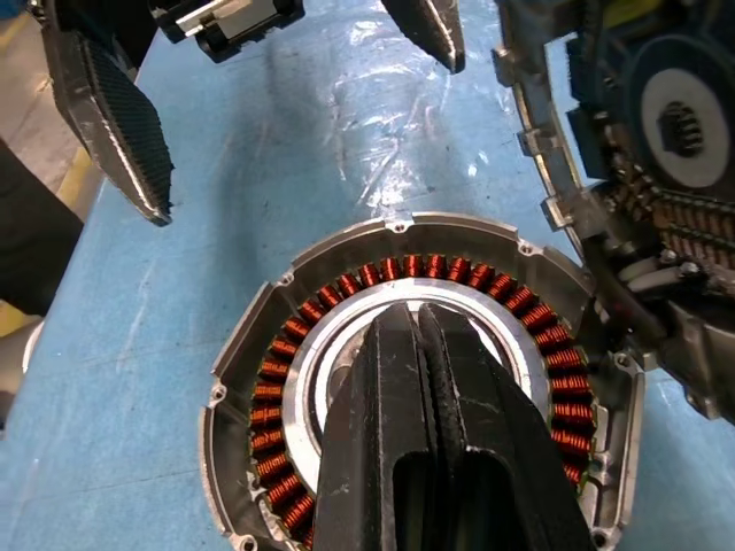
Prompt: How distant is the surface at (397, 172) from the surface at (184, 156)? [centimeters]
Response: About 10.7 centimeters, straight-line.

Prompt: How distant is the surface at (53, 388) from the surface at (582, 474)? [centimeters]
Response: About 16.1 centimeters, straight-line.

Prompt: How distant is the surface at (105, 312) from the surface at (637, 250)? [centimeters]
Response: About 17.0 centimeters, straight-line.

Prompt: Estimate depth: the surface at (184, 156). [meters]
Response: Depth: 0.217 meters.

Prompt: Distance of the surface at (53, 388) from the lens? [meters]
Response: The surface at (53, 388) sits about 0.152 meters away.

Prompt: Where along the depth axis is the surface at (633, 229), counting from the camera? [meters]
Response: That's 0.086 meters.

